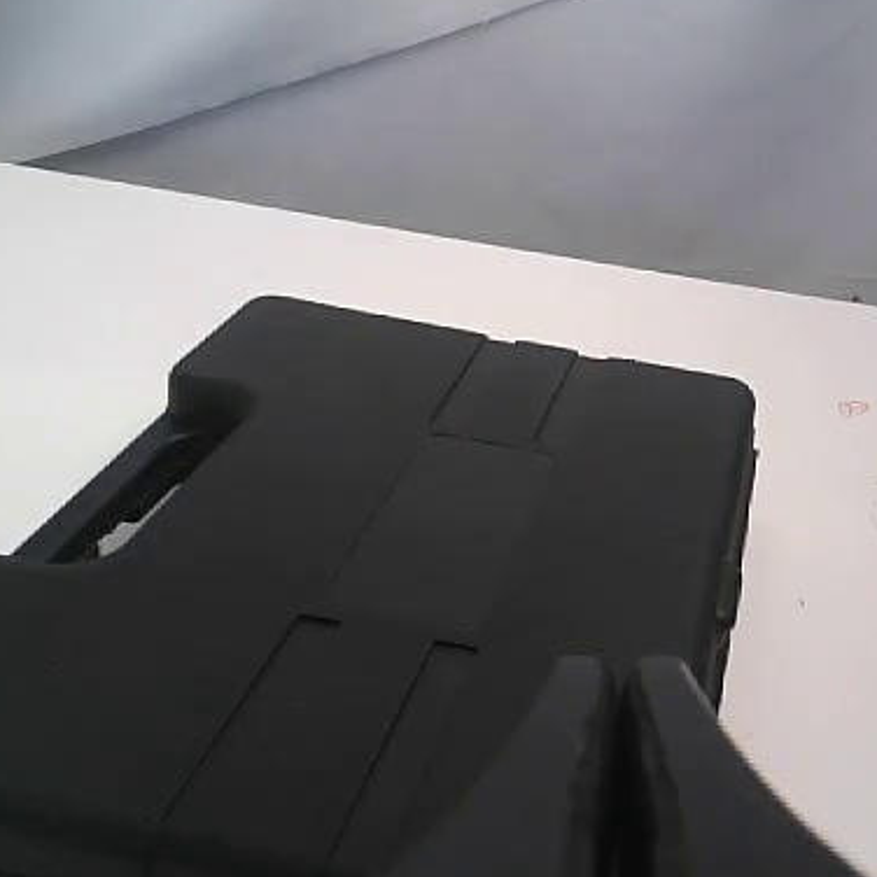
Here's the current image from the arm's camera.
fingers to the case near <323, 621> how far
Answer in cm. Format: JSON
Answer: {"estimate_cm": 19.6}
